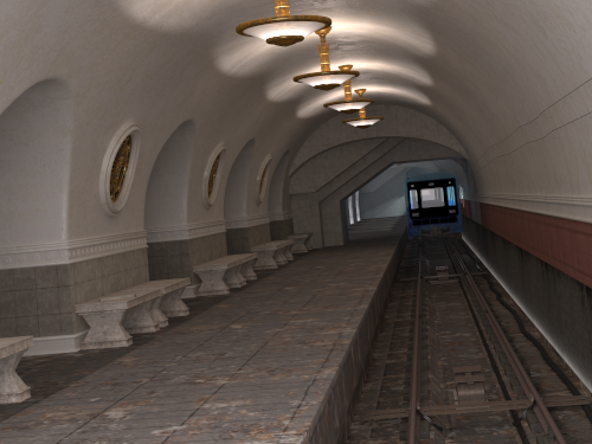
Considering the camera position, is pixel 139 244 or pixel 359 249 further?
pixel 359 249

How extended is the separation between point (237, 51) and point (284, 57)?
2392mm

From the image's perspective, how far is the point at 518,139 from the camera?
49.9 feet

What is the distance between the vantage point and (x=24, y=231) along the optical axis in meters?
11.9

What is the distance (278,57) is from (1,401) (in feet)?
31.6

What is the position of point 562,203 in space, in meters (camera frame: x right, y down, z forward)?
(3.02, -0.21, 11.82)

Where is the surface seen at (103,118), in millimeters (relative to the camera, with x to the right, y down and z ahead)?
(-2248, -1207, 12293)

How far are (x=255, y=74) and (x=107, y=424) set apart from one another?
35.2 ft

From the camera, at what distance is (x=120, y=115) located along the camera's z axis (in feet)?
42.1

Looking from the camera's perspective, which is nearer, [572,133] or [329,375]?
[329,375]

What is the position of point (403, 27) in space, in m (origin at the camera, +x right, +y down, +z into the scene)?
(1.53, -2.76, 14.74)

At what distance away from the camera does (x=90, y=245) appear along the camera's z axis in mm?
12639

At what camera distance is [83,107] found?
1146cm

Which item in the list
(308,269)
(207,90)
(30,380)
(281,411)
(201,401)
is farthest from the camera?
(308,269)

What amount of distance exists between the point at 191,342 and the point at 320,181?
64.2 ft

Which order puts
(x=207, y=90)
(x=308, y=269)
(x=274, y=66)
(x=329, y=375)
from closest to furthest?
(x=329, y=375) → (x=207, y=90) → (x=274, y=66) → (x=308, y=269)

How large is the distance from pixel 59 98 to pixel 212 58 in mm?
3978

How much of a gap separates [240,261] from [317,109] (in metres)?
8.25

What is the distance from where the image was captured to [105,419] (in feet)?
25.3

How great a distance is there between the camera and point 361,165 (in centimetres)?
3161

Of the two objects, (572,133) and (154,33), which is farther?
(154,33)

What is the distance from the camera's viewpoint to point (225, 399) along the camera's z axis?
26.4ft

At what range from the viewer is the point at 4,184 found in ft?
38.9
